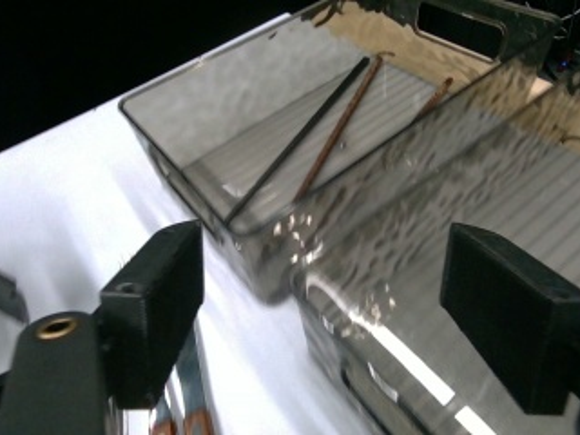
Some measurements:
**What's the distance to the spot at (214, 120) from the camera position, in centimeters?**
About 31.5 centimeters from the camera.

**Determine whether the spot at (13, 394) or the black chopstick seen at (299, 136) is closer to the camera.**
That would be the spot at (13, 394).

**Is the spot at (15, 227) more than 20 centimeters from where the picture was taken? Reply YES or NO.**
YES

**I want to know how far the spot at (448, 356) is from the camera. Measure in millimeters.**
Approximately 207 millimeters.

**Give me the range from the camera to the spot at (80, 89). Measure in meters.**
0.453 meters or so.

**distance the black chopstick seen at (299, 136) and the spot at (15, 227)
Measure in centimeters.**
About 23.8 centimeters, straight-line.

